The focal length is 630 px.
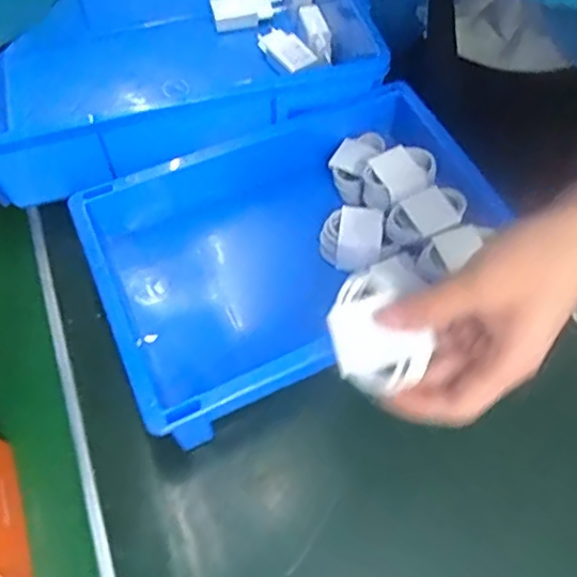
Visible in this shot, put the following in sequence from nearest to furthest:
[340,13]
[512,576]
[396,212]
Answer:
[512,576] → [396,212] → [340,13]

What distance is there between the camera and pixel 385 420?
1.582ft

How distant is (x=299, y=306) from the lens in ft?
1.928

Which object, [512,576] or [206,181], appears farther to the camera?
[206,181]

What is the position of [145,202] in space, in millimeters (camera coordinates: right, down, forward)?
(-120, -73, 531)

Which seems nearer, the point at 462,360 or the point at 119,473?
the point at 462,360

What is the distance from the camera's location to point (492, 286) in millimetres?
322

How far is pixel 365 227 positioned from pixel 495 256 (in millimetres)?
194

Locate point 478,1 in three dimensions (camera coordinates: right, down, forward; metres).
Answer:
(0.159, -0.240, 0.512)

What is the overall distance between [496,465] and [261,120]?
0.335 metres

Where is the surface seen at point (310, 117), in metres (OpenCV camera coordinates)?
(0.020, -0.155, 0.563)

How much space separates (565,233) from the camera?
0.319 meters

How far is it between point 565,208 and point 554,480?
0.228 meters

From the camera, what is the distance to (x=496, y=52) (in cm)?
55.6

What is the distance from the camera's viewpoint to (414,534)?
45.5cm

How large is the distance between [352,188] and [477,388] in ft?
0.849

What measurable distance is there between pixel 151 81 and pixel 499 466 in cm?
48.9

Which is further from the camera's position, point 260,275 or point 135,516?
point 260,275

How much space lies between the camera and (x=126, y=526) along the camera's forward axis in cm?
44.9

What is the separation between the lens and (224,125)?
21.07 inches

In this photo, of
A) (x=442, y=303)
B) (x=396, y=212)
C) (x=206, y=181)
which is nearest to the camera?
(x=442, y=303)

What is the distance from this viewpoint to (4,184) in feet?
1.802

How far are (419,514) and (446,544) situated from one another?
0.026m
